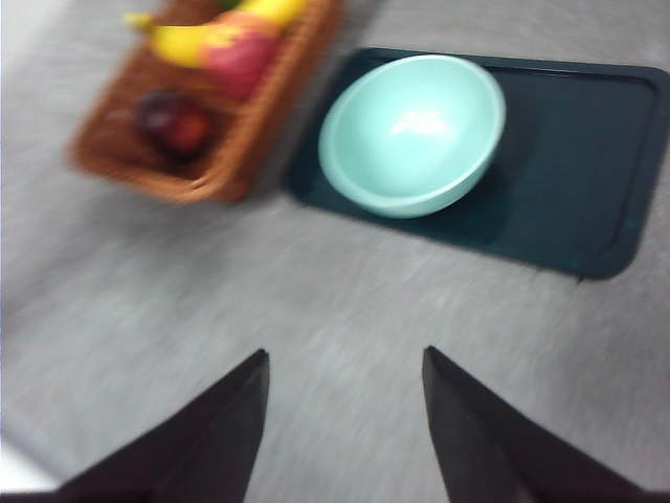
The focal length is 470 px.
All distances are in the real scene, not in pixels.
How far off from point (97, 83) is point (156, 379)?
0.396m

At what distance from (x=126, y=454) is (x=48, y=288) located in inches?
17.98

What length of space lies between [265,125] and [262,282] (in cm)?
13.5

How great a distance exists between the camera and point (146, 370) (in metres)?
0.381

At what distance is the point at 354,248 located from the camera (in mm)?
363

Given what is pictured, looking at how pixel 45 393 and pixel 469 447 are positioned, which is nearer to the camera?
pixel 469 447

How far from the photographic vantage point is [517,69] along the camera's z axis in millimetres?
375

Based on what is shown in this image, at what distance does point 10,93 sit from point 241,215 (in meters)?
0.463

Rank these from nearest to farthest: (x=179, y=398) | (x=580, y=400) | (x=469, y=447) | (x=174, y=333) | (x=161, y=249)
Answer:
1. (x=469, y=447)
2. (x=580, y=400)
3. (x=179, y=398)
4. (x=174, y=333)
5. (x=161, y=249)

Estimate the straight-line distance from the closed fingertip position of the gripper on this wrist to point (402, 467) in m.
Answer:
0.198

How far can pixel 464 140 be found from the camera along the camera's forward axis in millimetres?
350

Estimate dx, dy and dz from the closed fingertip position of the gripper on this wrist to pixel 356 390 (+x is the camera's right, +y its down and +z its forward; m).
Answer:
(0.008, 0.064, 0.194)

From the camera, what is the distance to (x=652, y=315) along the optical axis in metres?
0.276

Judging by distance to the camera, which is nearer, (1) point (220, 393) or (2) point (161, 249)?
(1) point (220, 393)

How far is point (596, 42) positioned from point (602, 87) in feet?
0.155

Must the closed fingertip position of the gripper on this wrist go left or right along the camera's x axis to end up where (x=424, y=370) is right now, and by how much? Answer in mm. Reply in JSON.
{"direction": "right", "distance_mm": 19}

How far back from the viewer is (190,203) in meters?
0.441

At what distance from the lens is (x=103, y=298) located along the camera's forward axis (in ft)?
1.407

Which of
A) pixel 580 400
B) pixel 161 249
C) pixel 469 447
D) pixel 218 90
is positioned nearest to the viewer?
pixel 469 447

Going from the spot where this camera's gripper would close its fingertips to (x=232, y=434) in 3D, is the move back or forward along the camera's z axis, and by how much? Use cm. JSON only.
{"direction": "back", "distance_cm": 2.9}

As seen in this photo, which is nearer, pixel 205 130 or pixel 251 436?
pixel 251 436

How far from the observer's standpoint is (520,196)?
0.331 m

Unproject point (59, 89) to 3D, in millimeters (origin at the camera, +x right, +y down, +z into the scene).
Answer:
(-360, -204, 601)

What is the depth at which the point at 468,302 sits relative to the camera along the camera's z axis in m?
0.316

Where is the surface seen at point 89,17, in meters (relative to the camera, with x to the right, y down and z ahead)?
(-0.351, -0.322, 0.653)

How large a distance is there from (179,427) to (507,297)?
0.862 ft

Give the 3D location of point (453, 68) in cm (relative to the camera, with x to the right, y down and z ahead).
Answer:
(7.8, -12.8, 33.4)
